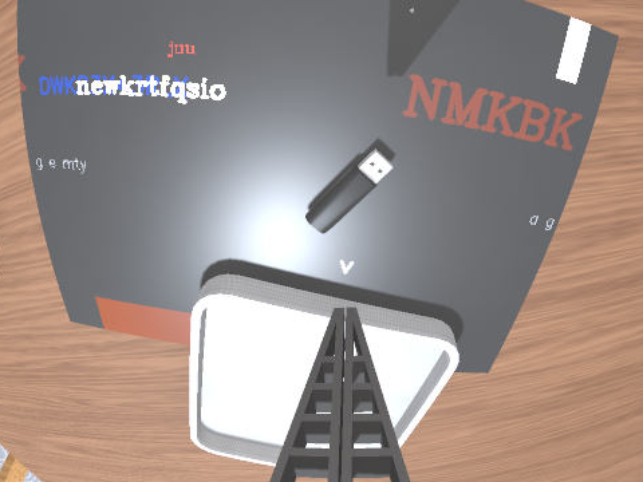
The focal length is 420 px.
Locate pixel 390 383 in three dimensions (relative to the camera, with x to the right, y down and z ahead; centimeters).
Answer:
(4.8, 10.2, 28.1)

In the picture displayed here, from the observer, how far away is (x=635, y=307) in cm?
24.2

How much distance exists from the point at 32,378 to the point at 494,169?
0.430 meters

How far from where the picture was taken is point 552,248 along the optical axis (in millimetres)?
220

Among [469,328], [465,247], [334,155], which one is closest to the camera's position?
[334,155]

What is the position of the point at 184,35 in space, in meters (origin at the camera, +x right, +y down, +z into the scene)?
(-0.066, -0.095, 0.171)

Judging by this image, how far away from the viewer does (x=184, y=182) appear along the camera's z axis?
0.211 meters

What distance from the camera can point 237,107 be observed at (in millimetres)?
189

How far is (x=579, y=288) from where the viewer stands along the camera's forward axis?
0.770 ft

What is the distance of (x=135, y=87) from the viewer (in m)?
0.185

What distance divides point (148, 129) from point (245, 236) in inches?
3.10

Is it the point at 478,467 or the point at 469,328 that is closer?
the point at 469,328

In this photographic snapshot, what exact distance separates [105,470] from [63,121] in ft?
1.422

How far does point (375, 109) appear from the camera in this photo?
0.186 m

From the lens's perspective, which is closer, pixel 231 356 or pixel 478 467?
pixel 231 356

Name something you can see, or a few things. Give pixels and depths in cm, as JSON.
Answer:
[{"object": "tray", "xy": [281, 355], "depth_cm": 27.0}, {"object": "plug", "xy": [348, 192], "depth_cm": 19.8}]

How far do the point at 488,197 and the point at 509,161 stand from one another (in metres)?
0.023

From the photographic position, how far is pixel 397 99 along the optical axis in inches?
7.20
